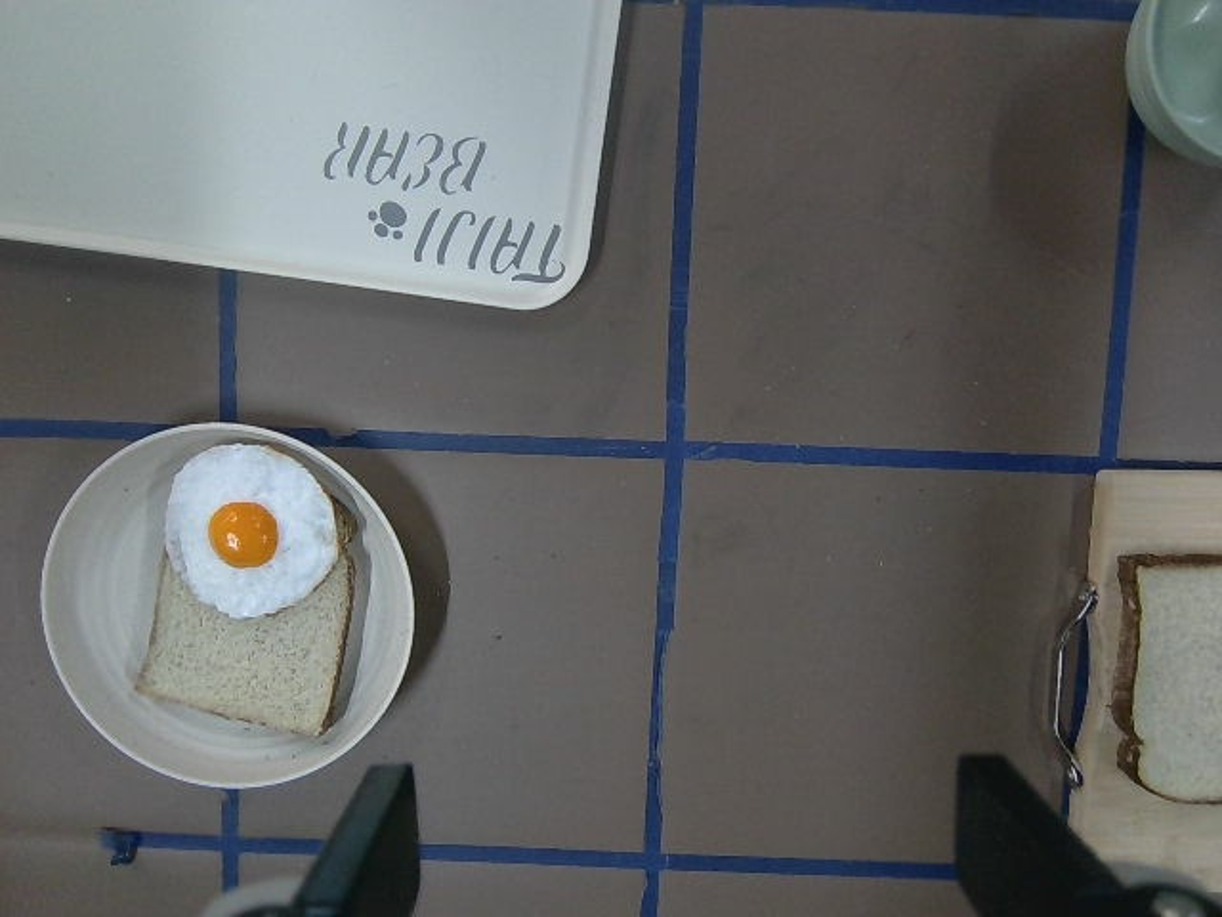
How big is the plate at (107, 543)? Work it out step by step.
Actual span ~ 19.8 cm
Opposite edges: (42, 606), (413, 606)
Span in the image = 413 - 42 = 371 px
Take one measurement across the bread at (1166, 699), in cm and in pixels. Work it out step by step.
Actual span ~ 13.2 cm
Opposite edges: (1166, 556), (1166, 797)
Span in the image = 797 - 556 = 241 px
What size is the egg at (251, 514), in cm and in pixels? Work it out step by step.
Actual span ~ 9.0 cm
Opposite edges: (251, 446), (251, 616)
Span in the image = 616 - 446 = 170 px
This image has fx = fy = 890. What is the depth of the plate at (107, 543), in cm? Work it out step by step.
Depth = focal length * actual span / span in the image = 890 * 19.8 / 371 = 47.5 cm
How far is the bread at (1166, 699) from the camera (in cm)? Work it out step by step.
Depth = focal length * actual span / span in the image = 890 * 13.2 / 241 = 48.7 cm
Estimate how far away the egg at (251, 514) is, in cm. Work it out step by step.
Depth = focal length * actual span / span in the image = 890 * 9.0 / 170 = 47.1 cm
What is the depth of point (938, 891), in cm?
51.3
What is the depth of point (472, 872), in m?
0.52
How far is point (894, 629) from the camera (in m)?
0.50
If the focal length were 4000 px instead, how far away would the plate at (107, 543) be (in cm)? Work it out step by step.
Depth = focal length * actual span / span in the image = 4000 * 19.8 / 371 = 213.5 cm
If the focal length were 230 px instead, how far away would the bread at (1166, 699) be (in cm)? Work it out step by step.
Depth = focal length * actual span / span in the image = 230 * 13.2 / 241 = 12.6 cm
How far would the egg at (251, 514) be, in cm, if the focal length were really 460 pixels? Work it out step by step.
Depth = focal length * actual span / span in the image = 460 * 9.0 / 170 = 24.4 cm
